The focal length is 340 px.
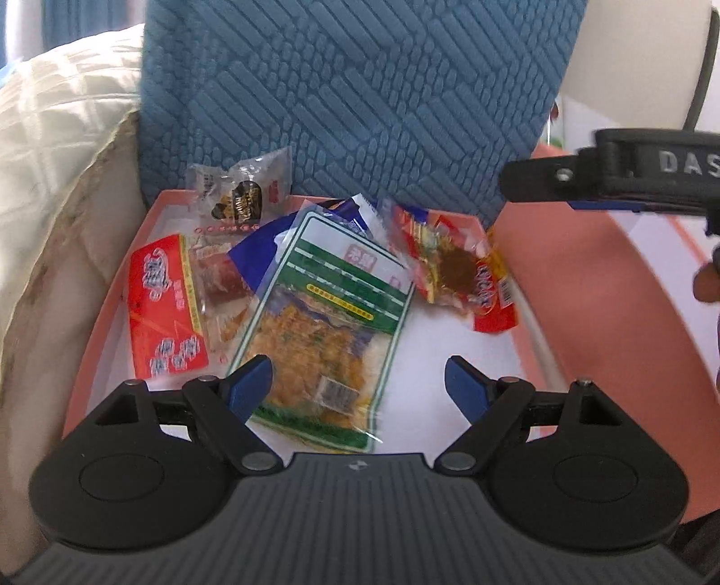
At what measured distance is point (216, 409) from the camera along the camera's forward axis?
3.10 inches

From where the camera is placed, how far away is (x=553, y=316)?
10.26 inches

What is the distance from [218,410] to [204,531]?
42 mm

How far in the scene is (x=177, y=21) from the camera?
0.165 m

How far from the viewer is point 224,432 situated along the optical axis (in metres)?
0.068

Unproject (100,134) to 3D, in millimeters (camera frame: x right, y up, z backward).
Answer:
(-183, 105, -166)

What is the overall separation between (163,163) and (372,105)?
0.616 feet

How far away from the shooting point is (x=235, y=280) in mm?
231

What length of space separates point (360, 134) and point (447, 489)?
0.884 feet

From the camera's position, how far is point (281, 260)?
0.226m

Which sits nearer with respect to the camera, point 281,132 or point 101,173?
point 101,173

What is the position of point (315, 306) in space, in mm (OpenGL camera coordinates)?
(-30, -15, -225)

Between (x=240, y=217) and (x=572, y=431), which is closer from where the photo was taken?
(x=572, y=431)

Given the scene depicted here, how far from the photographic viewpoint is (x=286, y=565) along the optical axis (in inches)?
1.36

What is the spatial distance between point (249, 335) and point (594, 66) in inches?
16.99

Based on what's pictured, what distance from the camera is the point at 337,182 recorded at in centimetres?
29.4
